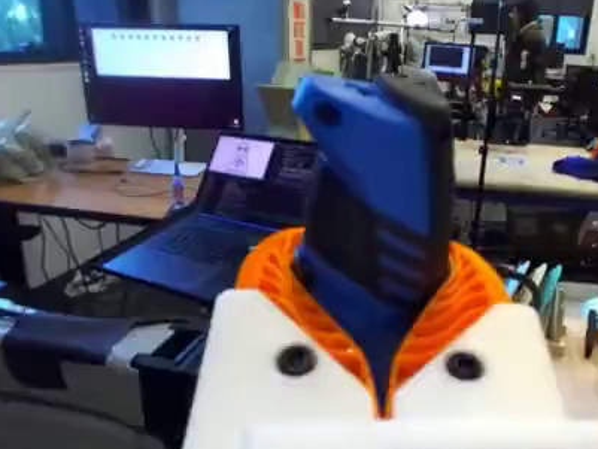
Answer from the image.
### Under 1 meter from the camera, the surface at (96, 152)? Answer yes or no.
no

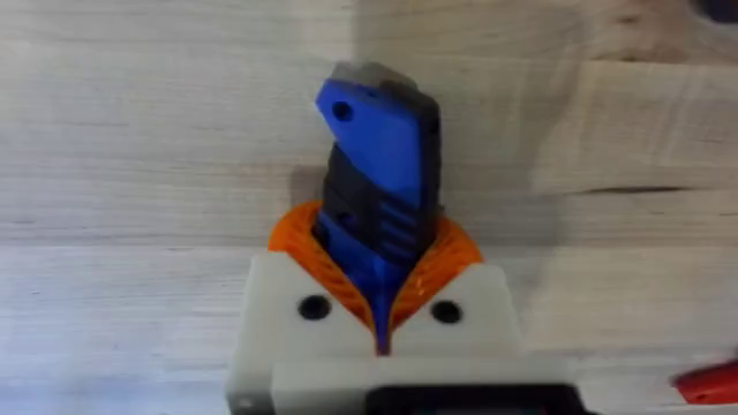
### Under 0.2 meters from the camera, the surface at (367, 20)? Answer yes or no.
yes

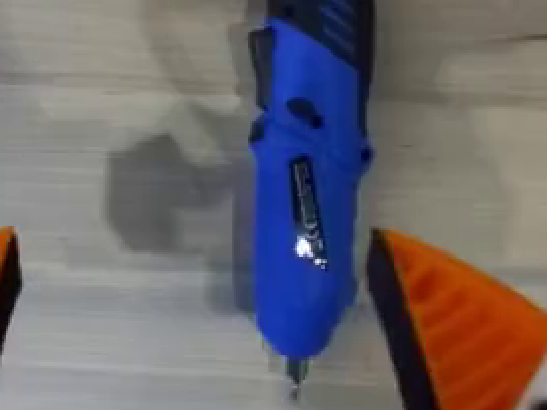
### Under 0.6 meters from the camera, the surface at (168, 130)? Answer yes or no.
yes

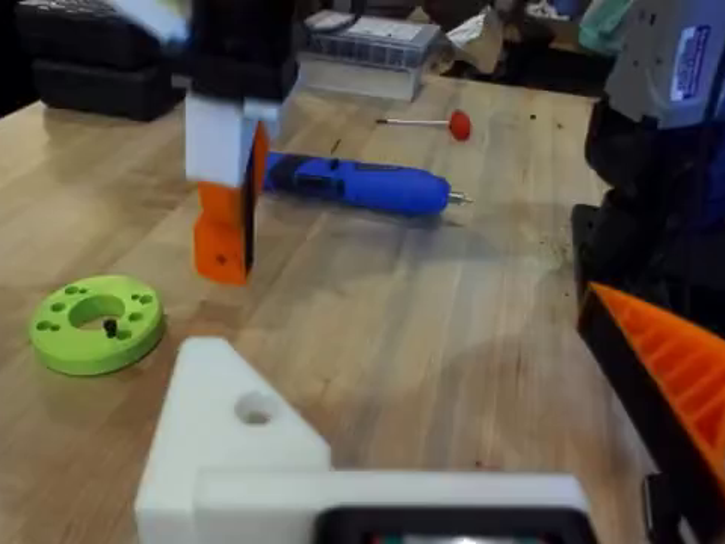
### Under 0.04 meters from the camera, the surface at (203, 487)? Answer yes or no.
no

